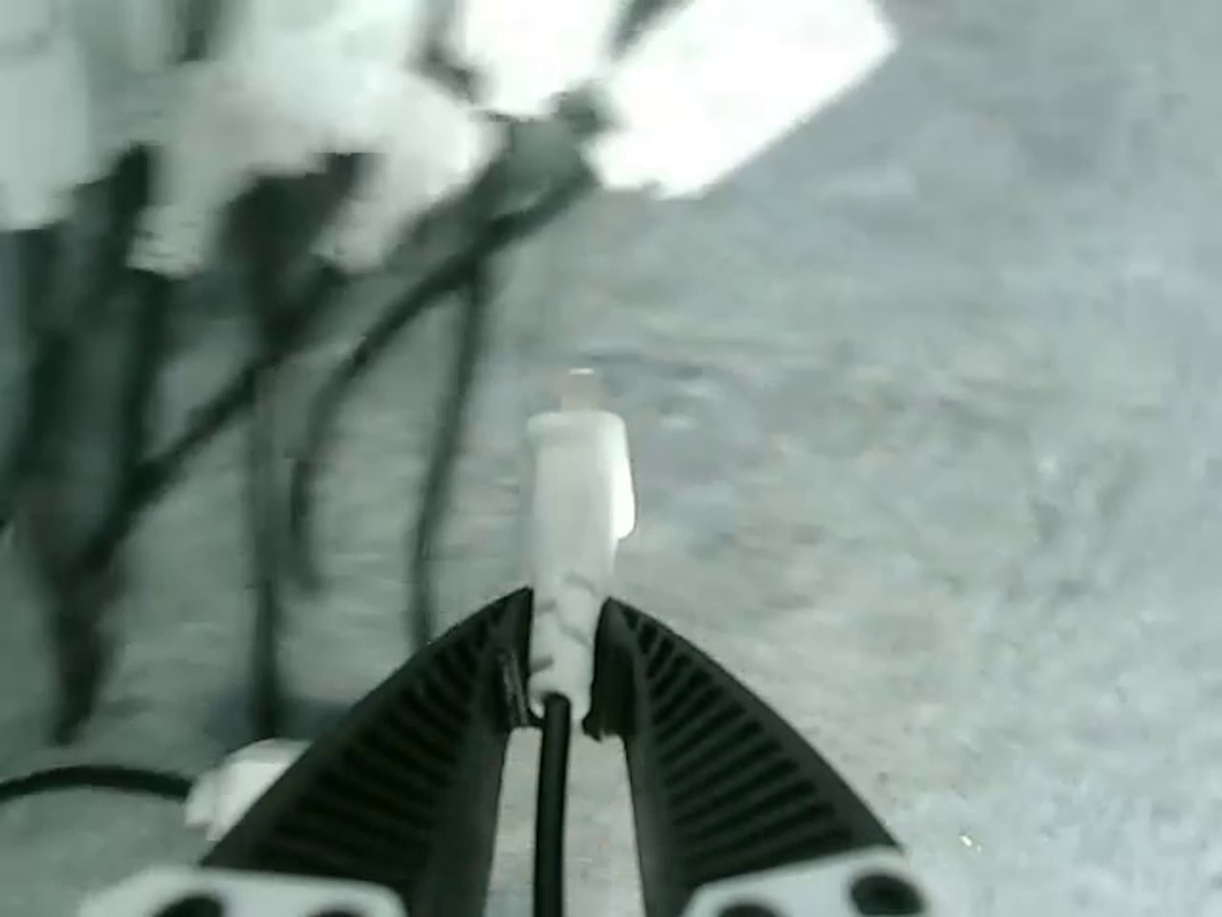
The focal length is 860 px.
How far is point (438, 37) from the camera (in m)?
0.171
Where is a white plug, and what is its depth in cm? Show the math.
Position in the image: (583, 516)
Opposite edges: (531, 547), (615, 547)
Size in the image = 615 - 531 = 84 px
Real size: about 1.2 cm
Distance = focal length * real size / size in the image = 860 * 1.2 / 84 = 12.3 cm
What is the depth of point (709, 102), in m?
0.177
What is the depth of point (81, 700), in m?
0.206
